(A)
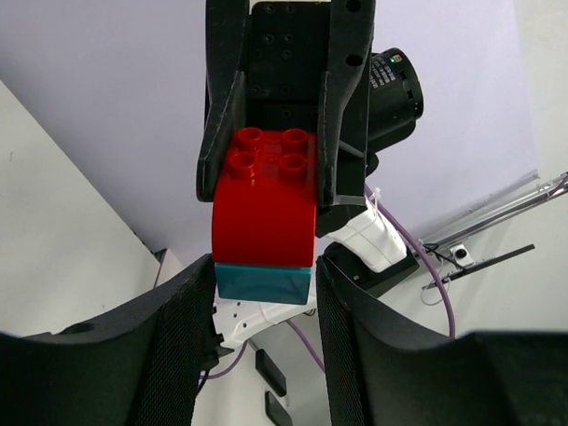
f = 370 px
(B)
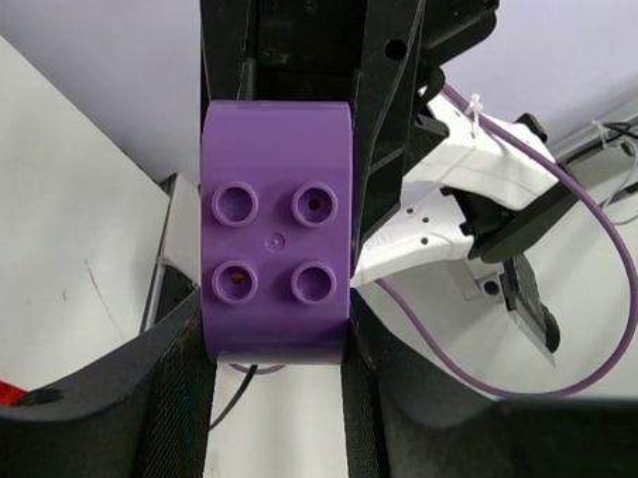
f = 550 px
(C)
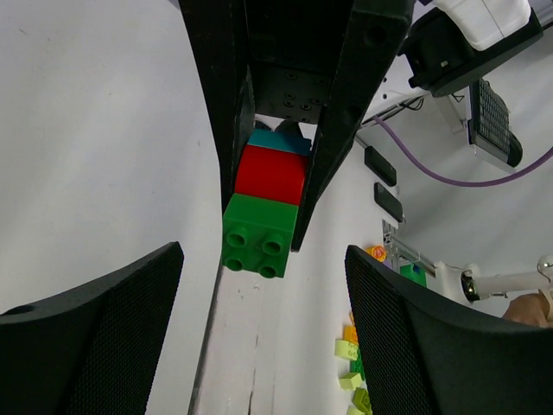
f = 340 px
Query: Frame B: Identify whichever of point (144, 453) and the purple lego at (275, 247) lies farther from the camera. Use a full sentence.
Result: Seen from the camera, of point (144, 453) and the purple lego at (275, 247) the further one is the purple lego at (275, 247).
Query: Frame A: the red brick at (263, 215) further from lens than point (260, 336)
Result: no
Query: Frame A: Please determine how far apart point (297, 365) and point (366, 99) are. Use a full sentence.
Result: Measured in 3D, the distance from point (297, 365) to point (366, 99) is 113.6 centimeters.
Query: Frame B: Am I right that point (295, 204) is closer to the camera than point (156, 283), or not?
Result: yes
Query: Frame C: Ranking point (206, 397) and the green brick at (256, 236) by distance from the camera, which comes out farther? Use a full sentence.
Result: Of point (206, 397) and the green brick at (256, 236), the one sitting further away is point (206, 397).
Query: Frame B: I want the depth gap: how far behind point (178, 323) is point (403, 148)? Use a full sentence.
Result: Taking point (178, 323) as the reference, point (403, 148) is farther away by 10.3 centimeters.
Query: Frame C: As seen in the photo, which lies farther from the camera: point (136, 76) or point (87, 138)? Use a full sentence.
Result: Measured from the camera, the farther of point (136, 76) and point (87, 138) is point (136, 76).
